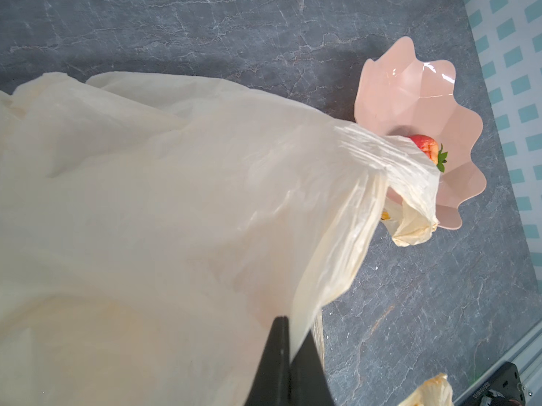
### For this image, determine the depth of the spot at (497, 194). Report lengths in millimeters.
484 mm

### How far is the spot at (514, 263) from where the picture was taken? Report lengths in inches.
18.7 in

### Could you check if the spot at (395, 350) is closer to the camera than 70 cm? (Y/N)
Y

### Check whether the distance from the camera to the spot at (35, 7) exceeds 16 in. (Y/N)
N

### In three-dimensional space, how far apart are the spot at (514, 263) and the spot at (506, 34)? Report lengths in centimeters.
47.1 cm

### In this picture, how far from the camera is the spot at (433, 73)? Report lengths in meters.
0.361 m

